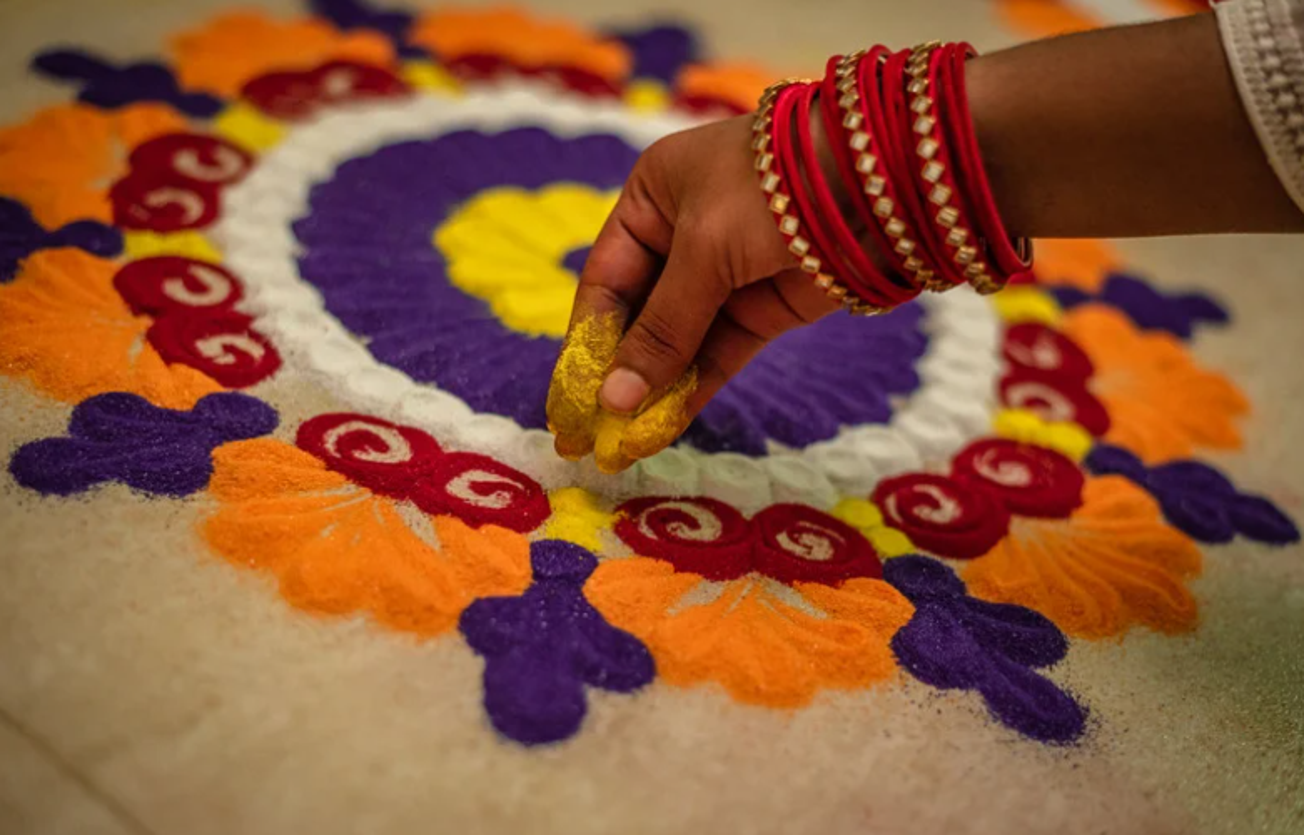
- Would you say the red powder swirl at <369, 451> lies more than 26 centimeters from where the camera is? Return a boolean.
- true
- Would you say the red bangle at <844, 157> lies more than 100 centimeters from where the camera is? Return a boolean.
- false
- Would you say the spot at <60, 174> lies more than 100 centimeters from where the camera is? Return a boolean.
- false
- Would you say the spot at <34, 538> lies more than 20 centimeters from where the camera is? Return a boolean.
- true
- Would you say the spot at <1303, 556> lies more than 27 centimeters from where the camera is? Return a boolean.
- true
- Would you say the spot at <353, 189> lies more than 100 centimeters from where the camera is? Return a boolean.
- false
